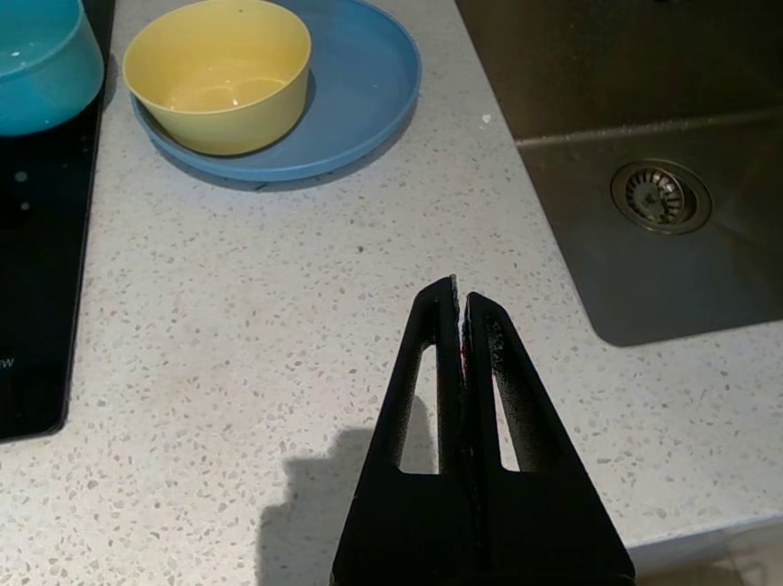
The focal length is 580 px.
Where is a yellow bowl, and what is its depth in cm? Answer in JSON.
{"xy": [214, 65], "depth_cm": 41.5}
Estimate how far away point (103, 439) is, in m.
0.289
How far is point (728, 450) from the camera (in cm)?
28.8
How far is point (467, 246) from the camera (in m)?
0.355
